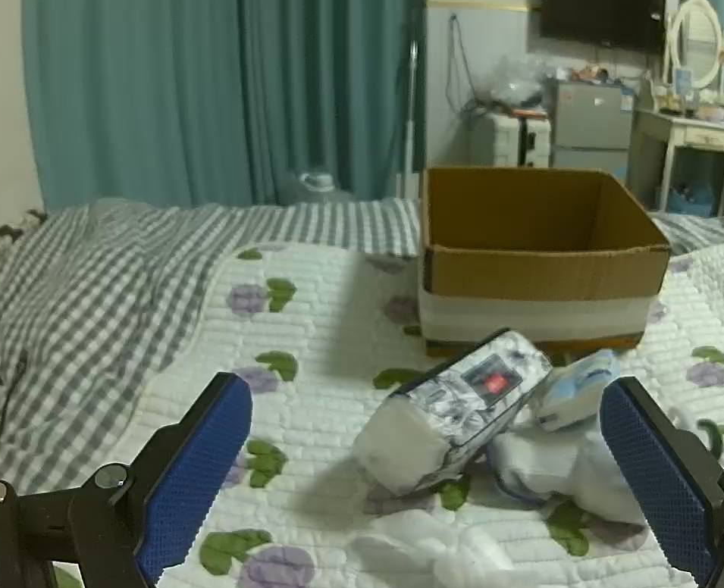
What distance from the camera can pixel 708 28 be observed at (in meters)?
1.678

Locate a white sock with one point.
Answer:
[471,564]

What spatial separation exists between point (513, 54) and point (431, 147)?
2.041 ft

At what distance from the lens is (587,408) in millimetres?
254

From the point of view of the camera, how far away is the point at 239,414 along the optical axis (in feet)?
0.350

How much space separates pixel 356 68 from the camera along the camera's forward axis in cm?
207.1

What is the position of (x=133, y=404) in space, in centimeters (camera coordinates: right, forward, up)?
(-18.7, 34.2, -9.1)

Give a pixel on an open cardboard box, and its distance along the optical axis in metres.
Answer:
(540, 264), 0.337 metres

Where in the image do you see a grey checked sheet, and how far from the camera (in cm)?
[84, 273], 44.6 cm

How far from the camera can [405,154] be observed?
7.207 feet

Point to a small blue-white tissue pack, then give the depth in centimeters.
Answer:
[574, 388], 26.5 centimeters

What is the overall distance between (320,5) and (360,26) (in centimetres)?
22.4

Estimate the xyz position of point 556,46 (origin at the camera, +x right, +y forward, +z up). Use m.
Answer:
(0.924, 1.906, 1.203)

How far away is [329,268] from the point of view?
50.0 centimetres

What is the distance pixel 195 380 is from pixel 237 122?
6.408ft

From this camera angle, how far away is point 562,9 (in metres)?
1.774

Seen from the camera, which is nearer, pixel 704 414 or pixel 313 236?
pixel 704 414

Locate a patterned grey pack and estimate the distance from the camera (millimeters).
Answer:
(456, 410), 246 millimeters

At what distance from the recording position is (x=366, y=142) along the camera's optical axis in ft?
7.429

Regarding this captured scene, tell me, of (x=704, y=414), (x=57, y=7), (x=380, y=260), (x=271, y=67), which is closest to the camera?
(x=704, y=414)

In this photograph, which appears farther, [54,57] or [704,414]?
[54,57]

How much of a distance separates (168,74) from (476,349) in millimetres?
1477
